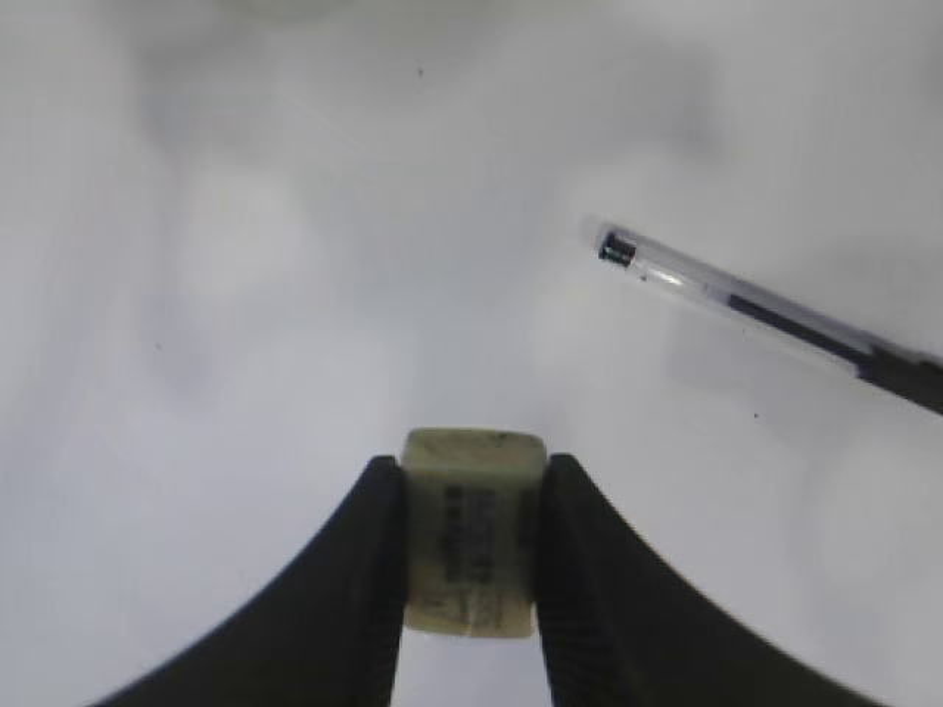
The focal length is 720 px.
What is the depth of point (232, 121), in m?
0.206
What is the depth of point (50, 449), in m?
0.224
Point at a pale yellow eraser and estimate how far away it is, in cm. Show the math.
Position in the image: (473, 479)
Edge pixels: (460, 634), (476, 431)
Size in the image = √((476 − 460)² + (634 − 431)²) = 204 px
Real size ≈ 3.2 cm
Depth = focal length × real size / size in the image = 720 × 3.2 / 204 = 11.3 cm
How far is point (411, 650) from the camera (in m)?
0.229
